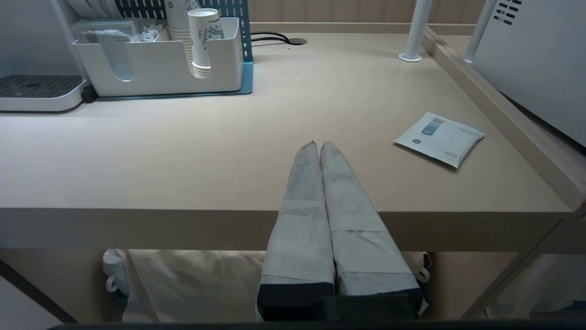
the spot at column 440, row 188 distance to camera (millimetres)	389
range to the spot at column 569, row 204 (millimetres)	365
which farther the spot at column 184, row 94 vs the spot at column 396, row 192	spot at column 184, row 94
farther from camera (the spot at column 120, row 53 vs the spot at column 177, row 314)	spot at column 177, row 314
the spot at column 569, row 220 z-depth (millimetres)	377
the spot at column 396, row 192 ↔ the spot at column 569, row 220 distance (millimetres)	222
